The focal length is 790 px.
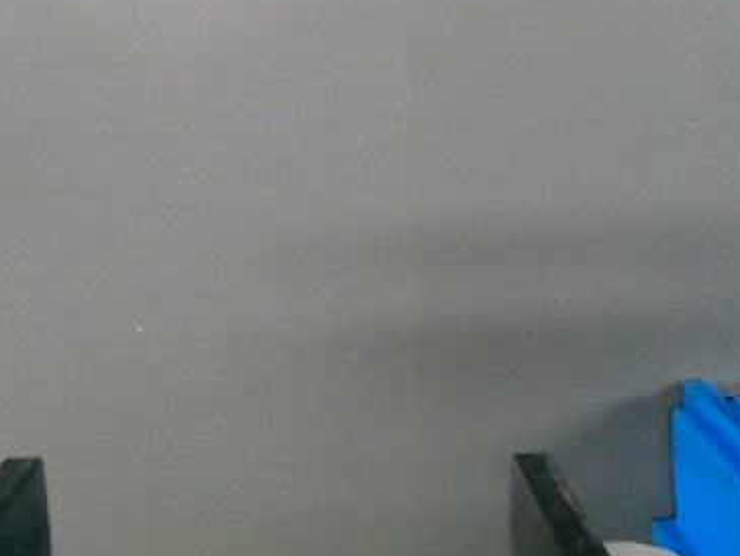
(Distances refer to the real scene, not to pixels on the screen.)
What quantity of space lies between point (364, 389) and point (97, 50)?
311mm

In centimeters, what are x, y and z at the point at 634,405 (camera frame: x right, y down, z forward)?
(19.9, 9.5, 61.9)

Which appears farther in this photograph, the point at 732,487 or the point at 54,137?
the point at 54,137

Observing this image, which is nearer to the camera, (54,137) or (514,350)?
(54,137)

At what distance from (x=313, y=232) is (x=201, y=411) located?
0.539 feet

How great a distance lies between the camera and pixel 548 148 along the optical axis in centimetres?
55.8

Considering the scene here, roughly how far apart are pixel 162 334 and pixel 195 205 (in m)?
0.101

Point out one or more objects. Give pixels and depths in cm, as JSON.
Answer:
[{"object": "table", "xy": [281, 540], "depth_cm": 64.0}]

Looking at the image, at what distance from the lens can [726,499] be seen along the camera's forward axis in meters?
0.521

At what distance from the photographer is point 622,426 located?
2.045ft

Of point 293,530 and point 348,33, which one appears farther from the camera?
point 293,530

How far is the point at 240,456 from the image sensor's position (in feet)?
2.023

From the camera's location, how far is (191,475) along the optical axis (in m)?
0.619

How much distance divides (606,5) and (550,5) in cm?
3.8

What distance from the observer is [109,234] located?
22.04 inches

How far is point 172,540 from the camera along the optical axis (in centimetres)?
63.5

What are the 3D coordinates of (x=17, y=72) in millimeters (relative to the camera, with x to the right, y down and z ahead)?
(-243, -141, 523)

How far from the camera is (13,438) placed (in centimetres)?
60.3
